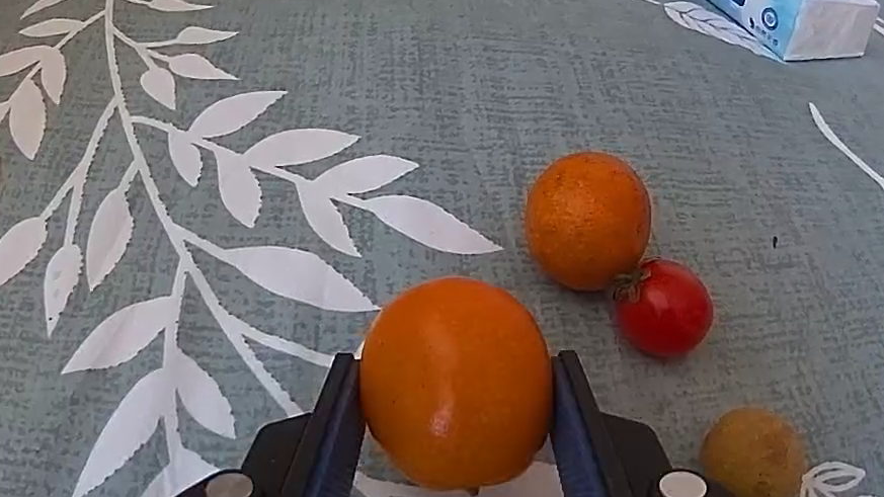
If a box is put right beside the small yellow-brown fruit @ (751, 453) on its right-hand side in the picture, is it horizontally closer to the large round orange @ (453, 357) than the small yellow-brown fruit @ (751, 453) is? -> no
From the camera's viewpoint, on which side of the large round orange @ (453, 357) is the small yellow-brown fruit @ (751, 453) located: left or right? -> right
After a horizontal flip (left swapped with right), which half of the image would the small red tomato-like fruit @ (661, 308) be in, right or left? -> left
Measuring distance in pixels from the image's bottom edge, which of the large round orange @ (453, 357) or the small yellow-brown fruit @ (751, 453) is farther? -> the large round orange
